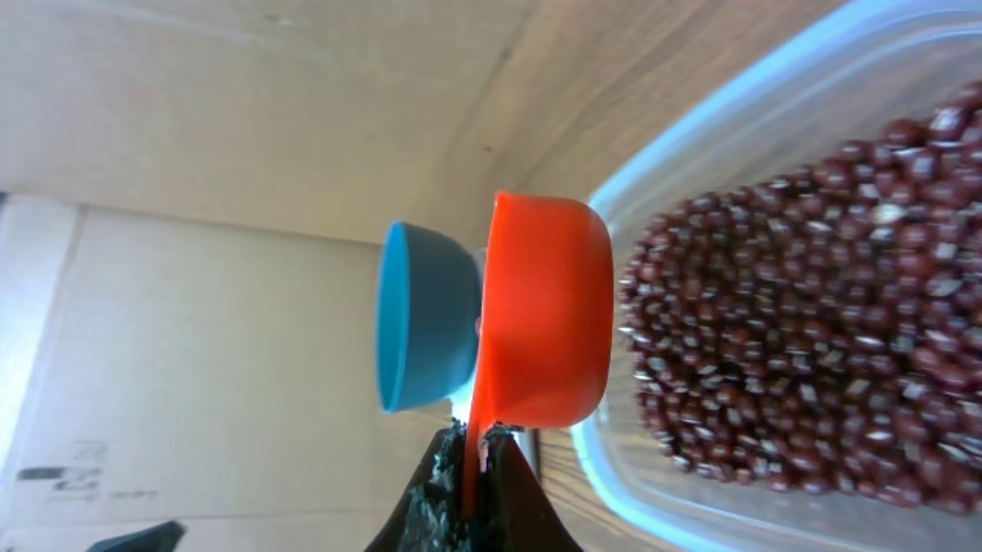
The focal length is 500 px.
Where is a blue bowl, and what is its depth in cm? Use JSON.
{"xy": [427, 276], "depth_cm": 37.1}
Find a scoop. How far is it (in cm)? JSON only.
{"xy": [547, 315], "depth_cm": 10.6}
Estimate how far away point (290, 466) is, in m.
1.12
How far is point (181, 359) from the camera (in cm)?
108.4
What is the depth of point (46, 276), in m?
1.03
